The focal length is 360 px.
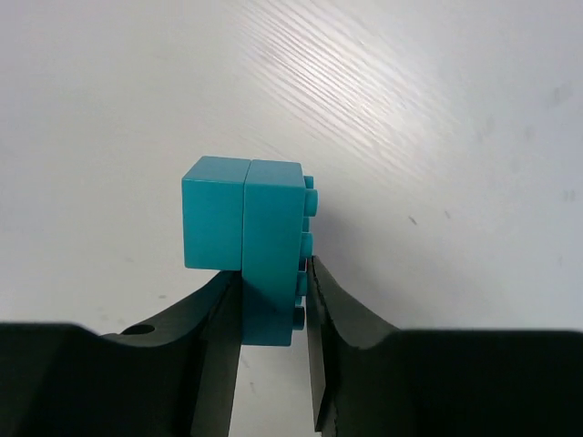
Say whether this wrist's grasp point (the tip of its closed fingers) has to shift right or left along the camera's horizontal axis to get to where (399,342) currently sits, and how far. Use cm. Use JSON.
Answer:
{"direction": "right", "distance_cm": 1.6}

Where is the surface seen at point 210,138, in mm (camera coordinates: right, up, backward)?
(-57, 60, -251)

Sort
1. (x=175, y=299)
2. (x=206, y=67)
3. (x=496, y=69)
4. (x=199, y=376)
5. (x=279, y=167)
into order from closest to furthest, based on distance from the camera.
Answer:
(x=199, y=376) < (x=279, y=167) < (x=496, y=69) < (x=206, y=67) < (x=175, y=299)

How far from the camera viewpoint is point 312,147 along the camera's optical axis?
23.9 cm

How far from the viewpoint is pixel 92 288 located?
0.287 meters

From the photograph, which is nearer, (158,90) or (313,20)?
(313,20)

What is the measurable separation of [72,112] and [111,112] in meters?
0.033

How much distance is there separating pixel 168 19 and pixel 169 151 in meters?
0.089

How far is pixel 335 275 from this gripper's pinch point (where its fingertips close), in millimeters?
110

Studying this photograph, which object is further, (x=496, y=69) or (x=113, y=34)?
(x=113, y=34)

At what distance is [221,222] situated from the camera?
0.373 ft

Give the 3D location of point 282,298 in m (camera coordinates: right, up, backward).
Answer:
(-0.003, -0.026, -0.126)

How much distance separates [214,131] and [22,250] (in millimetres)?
196

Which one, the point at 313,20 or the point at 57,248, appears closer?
the point at 313,20

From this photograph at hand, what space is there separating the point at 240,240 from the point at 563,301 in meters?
0.227

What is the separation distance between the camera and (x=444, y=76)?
0.219 metres

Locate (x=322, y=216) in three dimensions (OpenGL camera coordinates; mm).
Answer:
(21, 5, -246)

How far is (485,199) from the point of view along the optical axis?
226mm

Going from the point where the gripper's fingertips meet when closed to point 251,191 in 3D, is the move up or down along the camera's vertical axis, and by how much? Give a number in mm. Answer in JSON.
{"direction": "up", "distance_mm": 27}

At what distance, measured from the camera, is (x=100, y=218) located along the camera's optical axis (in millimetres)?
276

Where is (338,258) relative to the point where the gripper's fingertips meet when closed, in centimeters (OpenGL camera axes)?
(3.9, -0.7, -9.9)

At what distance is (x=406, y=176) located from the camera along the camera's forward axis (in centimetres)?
23.2

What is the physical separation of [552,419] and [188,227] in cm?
10.2

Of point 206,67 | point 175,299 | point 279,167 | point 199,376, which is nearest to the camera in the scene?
point 199,376

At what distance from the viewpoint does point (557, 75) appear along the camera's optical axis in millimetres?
209

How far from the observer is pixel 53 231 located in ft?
0.936
